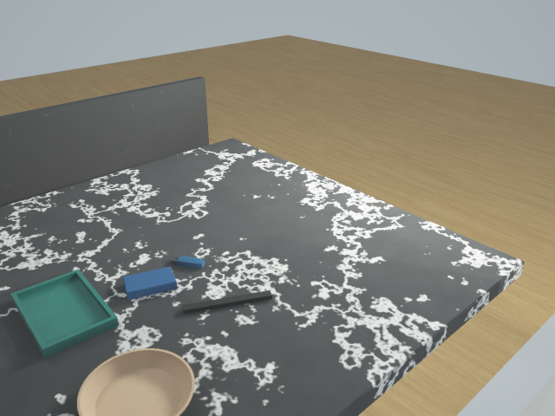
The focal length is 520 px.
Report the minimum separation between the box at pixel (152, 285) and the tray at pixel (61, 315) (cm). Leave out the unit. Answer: 3.1
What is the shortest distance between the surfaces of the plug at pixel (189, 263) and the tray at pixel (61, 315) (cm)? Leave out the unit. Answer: 12.0
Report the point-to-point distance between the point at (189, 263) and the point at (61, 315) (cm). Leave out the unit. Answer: 19.1
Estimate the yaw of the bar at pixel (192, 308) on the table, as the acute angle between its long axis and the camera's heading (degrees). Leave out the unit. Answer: 74
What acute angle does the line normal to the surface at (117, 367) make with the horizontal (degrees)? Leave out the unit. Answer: 43
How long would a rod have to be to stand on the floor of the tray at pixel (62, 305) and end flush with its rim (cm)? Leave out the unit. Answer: 0.8
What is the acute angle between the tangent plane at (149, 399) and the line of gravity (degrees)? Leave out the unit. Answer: 90
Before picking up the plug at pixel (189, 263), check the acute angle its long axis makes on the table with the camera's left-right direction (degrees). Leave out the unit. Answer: 14
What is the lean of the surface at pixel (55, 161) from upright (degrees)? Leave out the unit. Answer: 0
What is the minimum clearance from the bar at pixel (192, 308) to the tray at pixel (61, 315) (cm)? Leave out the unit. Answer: 8.3
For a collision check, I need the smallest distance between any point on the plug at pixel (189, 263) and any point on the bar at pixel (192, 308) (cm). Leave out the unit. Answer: 8.6
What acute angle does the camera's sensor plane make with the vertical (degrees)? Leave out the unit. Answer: 28
